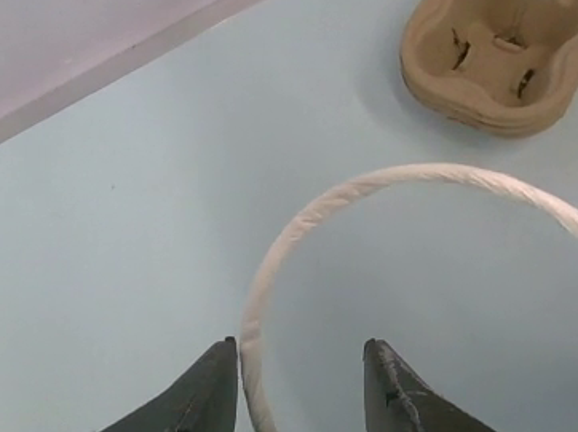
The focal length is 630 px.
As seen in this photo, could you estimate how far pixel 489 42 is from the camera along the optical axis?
0.417 meters

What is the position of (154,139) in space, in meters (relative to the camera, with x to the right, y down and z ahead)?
(-0.099, -0.056, 0.471)

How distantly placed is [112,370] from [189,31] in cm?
26.8

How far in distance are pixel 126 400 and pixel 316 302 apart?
142mm

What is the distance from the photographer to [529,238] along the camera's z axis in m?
0.390

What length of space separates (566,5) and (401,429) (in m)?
0.362

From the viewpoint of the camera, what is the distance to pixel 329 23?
476 millimetres

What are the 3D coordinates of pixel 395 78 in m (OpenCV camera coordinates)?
(0.075, -0.096, 0.448)

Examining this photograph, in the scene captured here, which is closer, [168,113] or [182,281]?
[182,281]

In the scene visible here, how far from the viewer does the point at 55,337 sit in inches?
16.99

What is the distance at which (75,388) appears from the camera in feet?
1.364

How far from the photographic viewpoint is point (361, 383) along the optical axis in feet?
1.245

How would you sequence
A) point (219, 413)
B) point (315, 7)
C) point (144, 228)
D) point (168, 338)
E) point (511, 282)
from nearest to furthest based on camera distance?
point (219, 413) → point (511, 282) → point (168, 338) → point (144, 228) → point (315, 7)

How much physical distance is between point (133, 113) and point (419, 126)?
0.698 feet

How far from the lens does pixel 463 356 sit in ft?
1.223

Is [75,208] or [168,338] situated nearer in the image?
[168,338]

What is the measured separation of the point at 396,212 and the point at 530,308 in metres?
0.104

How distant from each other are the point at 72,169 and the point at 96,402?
0.176m

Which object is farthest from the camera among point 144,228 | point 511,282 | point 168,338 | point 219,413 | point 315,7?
point 315,7

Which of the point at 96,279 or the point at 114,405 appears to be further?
the point at 96,279

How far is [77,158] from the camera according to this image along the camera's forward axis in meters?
0.479

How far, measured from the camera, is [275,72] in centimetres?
47.0

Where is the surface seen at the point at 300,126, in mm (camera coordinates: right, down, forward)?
(9, -62, 450)
